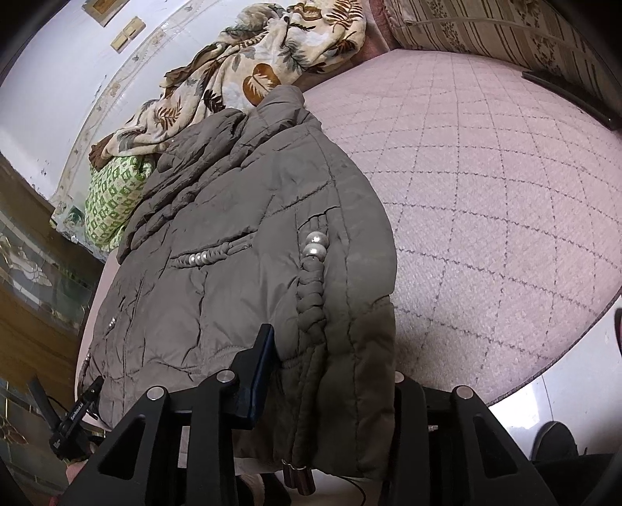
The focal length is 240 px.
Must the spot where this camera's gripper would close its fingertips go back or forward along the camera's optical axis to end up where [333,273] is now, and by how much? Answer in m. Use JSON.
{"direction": "back", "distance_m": 0.022}

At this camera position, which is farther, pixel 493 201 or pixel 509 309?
pixel 493 201

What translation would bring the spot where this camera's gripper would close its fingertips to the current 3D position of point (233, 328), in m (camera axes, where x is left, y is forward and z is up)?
(0.045, 0.006, 0.001)

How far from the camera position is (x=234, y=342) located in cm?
13.1

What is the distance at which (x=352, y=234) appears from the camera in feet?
0.379

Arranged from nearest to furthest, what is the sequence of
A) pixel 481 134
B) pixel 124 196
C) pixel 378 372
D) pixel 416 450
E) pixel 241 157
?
pixel 416 450, pixel 378 372, pixel 481 134, pixel 241 157, pixel 124 196

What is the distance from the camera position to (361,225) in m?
0.117

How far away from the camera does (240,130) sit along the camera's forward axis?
311 millimetres

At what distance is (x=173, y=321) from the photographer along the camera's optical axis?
0.539ft

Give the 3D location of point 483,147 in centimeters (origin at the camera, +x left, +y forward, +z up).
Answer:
(-13.3, 12.6, 9.1)

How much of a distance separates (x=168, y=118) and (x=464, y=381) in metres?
0.860

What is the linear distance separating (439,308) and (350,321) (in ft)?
0.174

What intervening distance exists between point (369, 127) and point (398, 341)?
22.5 centimetres

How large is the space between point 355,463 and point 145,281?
290 millimetres

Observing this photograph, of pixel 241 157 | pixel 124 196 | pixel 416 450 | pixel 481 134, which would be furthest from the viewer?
pixel 124 196

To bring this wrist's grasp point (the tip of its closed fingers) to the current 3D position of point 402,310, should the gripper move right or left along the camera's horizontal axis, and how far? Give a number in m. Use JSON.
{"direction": "right", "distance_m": 0.049}

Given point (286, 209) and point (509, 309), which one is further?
point (286, 209)

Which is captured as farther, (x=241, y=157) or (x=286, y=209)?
(x=241, y=157)

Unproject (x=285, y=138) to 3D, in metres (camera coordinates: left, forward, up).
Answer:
(0.023, 0.227, 0.137)

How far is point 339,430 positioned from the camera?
72 millimetres

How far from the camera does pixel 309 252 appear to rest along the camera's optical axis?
0.385 ft

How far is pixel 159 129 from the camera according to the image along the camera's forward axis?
0.538 m

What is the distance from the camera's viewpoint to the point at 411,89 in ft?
0.774

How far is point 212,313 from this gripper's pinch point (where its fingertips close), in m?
0.068

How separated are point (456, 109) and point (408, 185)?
0.129 metres

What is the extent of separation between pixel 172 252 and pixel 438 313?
10.05 inches

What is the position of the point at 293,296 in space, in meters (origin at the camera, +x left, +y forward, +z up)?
(0.006, 0.113, -0.013)
